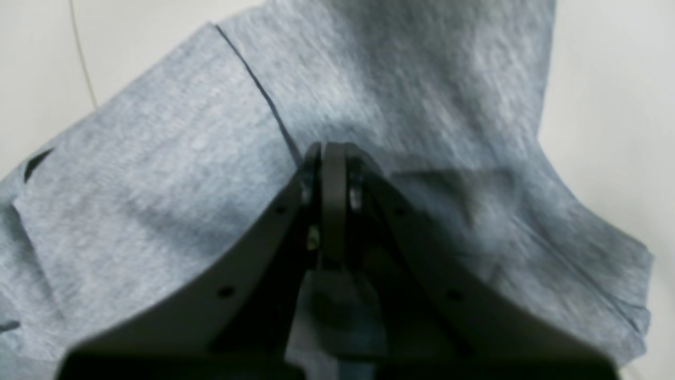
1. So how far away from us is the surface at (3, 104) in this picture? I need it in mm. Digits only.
152
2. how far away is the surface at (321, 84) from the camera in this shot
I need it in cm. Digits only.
12
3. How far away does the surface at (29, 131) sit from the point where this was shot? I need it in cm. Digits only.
15
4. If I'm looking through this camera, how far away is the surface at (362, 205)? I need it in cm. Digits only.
9
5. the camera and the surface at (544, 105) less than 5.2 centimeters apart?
nope
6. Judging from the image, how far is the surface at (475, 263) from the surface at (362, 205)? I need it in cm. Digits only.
6
